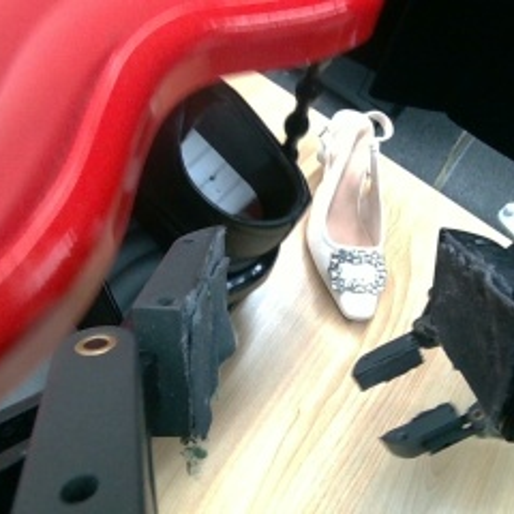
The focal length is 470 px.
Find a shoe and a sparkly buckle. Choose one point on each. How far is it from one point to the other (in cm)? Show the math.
Shoe: at (345, 236), depth ≈ 48.4 cm
Sparkly buckle: at (356, 264), depth ≈ 44.9 cm
Difference in the image plane ≈ 2.9 cm
Depth difference = 48.4 − 44.9 = 3.5 cm
Straight-line distance = √(difference in the image plane² + depth difference²) = √(2.9² + 3.5²) = 4.5 cm
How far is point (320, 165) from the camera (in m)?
0.559
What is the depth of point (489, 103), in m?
1.200
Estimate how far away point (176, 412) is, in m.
0.083
